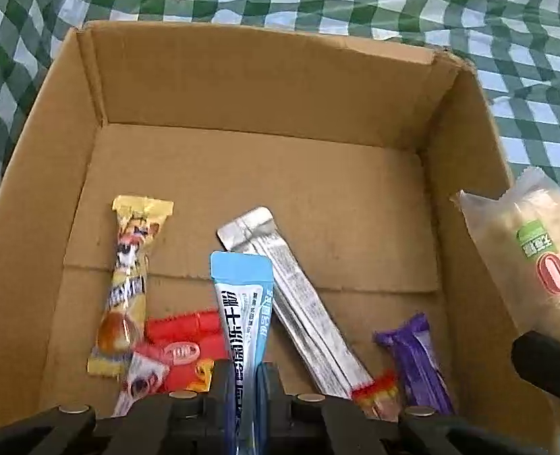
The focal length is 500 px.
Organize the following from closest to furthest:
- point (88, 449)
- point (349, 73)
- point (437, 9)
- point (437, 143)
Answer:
point (88, 449)
point (349, 73)
point (437, 143)
point (437, 9)

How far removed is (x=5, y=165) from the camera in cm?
34.3

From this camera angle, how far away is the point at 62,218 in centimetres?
31.9

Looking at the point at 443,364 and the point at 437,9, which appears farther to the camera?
the point at 437,9

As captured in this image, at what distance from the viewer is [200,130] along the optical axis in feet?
1.31

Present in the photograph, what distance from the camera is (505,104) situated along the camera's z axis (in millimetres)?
498

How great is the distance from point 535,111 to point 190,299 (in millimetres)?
426

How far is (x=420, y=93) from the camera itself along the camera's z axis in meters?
0.36

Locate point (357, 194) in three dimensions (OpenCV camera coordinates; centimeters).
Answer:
(6.0, -2.6, 38.4)

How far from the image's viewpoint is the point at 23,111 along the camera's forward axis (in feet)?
1.22

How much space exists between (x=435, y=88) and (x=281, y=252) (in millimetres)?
167

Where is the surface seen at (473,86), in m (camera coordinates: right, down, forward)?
(0.135, -0.099, 0.322)

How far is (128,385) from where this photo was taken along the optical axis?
274 millimetres

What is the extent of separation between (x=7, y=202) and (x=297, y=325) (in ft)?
0.61

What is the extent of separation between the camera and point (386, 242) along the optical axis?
0.36 m

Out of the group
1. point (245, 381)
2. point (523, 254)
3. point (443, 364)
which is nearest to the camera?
point (245, 381)

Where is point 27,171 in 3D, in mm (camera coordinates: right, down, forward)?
(-143, -33, 260)

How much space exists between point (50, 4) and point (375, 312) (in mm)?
412

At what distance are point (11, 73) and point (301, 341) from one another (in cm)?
30.5

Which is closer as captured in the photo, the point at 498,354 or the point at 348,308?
the point at 498,354

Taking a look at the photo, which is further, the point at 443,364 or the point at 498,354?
the point at 443,364

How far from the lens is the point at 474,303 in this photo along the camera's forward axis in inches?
11.89

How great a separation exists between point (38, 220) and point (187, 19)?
34.2 centimetres
